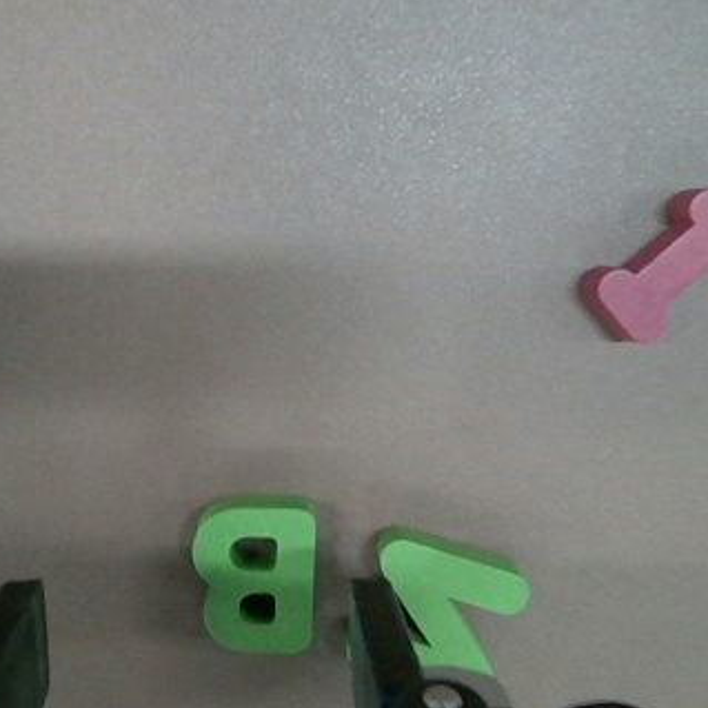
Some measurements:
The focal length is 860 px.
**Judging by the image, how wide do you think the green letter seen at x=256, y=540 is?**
0.9in

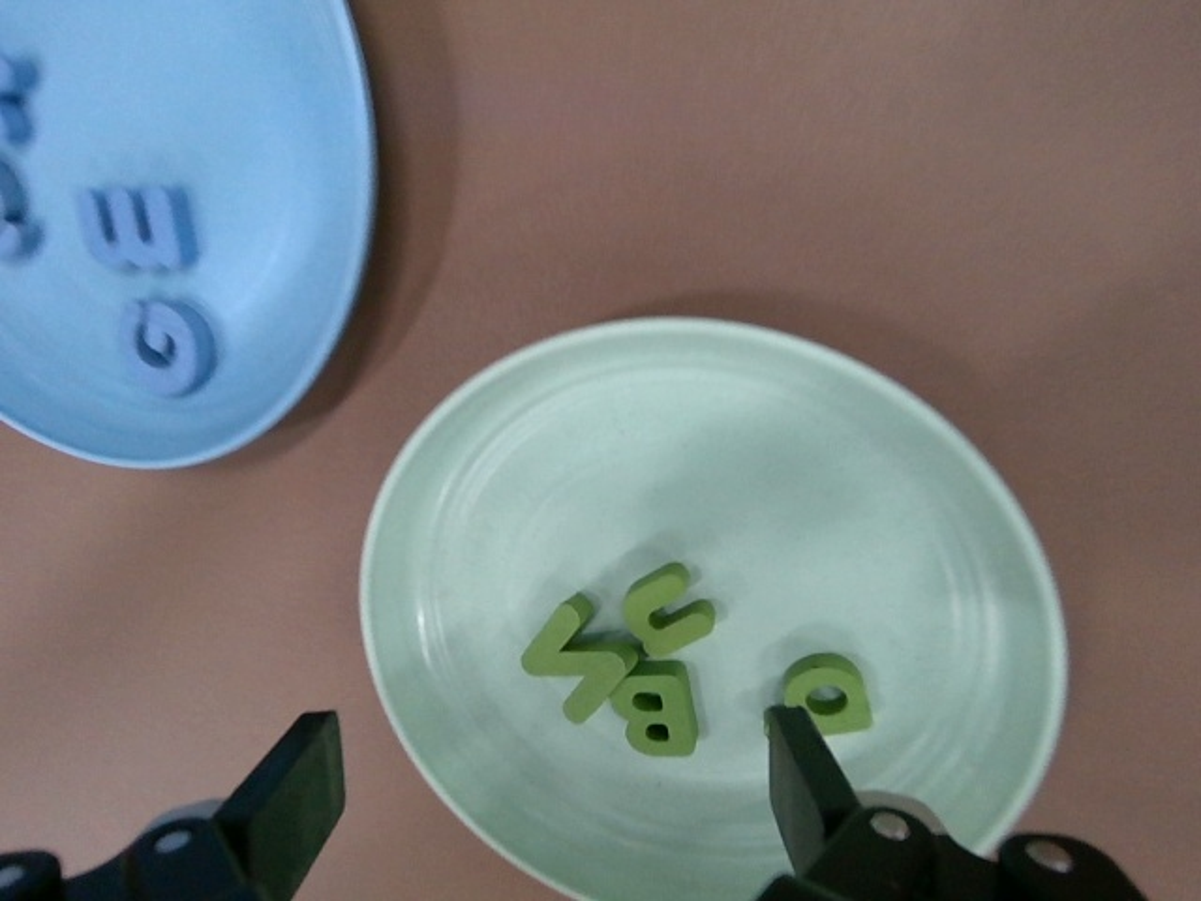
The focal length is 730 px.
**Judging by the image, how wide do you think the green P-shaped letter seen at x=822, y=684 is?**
0.9in

